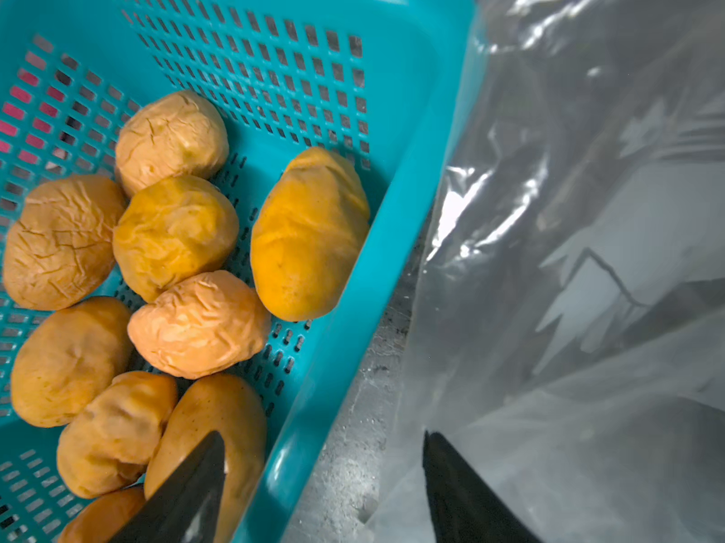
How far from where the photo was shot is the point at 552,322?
0.175 metres

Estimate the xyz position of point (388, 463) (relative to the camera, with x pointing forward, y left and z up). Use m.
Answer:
(0.180, -0.014, -0.105)

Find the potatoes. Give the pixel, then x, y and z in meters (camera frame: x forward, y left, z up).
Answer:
(175, 236), at (0.162, 0.107, 0.019)

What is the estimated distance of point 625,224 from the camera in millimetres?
175

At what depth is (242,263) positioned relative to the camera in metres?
0.208

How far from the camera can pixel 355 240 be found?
0.489 feet

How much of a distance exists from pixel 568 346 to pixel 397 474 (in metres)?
0.113

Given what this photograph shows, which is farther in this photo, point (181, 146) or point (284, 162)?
point (284, 162)

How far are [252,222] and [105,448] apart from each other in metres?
0.150

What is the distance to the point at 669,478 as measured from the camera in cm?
15.9

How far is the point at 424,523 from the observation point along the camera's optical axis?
0.172 m

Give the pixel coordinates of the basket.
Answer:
(408, 141)

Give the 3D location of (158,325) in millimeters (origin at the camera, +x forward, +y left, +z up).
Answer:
(149, 108, -26)

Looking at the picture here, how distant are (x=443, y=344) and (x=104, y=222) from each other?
0.724 ft

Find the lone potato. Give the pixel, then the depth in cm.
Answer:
[308, 236], 14.0 cm

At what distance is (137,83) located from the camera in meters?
0.191

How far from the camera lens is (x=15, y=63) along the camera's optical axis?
0.143m

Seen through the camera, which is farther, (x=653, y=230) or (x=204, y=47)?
(x=653, y=230)

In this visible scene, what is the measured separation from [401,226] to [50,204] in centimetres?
20.8

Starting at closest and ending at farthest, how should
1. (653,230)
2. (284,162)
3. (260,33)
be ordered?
(260,33), (653,230), (284,162)
